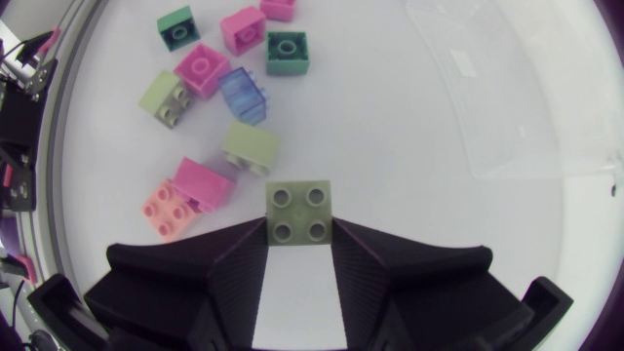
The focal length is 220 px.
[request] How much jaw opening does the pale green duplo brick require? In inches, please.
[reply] 1.2 in
